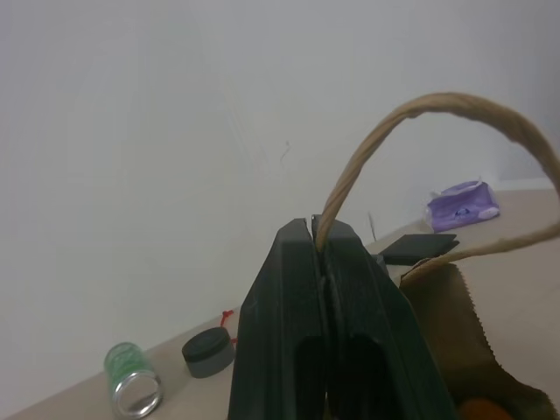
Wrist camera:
d_depth(the point at (x=485, y=50), the point at (x=221, y=313)):
20.8 cm
d_depth(the point at (x=463, y=196), the point at (x=66, y=382)):
10.8 cm
d_depth(the point at (x=420, y=238), the point at (x=201, y=348)):
15.8 cm
